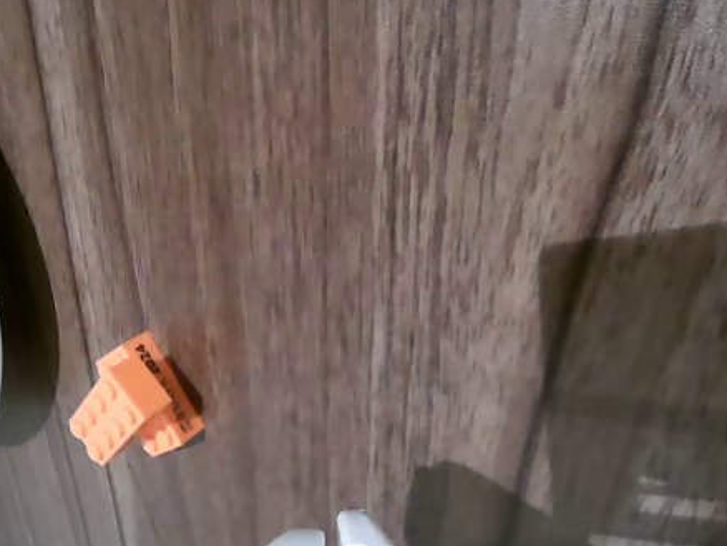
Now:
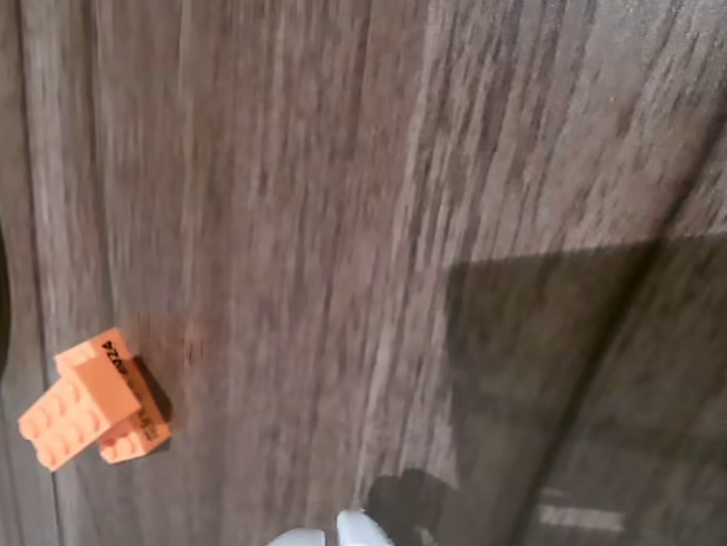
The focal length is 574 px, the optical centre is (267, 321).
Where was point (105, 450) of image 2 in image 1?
[147, 444]
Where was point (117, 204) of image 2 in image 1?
[135, 220]
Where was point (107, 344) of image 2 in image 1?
[139, 347]
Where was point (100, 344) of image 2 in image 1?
[133, 347]
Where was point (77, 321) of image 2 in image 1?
[113, 329]
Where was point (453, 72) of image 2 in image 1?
[406, 68]
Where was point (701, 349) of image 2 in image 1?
[658, 298]
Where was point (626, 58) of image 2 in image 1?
[553, 37]
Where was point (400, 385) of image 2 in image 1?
[397, 361]
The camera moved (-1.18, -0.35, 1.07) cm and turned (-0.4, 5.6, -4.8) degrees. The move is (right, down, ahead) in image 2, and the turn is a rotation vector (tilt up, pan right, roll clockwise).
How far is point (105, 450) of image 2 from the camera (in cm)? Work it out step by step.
Match in image 1: (147, 444)
Lens distortion: small
With the camera's turn undone = (147, 444) rotated by (0.4, -5.6, 4.8) degrees = (77, 430)
Parallax in x = 77 - 105 = -28 px
Pixels from centre = 77 - 267 = -190 px
Depth = (focal length * move right - pixels from centre * move ahead) / parallax = (574 * (-1.18) - (-190) * 1.07) / (-28) = (-677.32 - (-203.3)) / (-28) = -474.02 / (-28) = 16.9 cm
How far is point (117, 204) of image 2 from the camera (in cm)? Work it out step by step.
Match in image 1: (135, 220)
Lens distortion: small
With the camera's turn undone = (135, 220) rotated by (0.4, -5.6, 4.8) degrees = (84, 200)
Parallax in x = 84 - 117 = -33 px
Pixels from centre = 84 - 267 = -183 px
Depth = (focal length * move right - pixels from centre * move ahead) / parallax = (574 * (-1.18) - (-183) * 1.07) / (-33) = (-677.32 - (-195.81)) / (-33) = -481.51 / (-33) = 14.6 cm
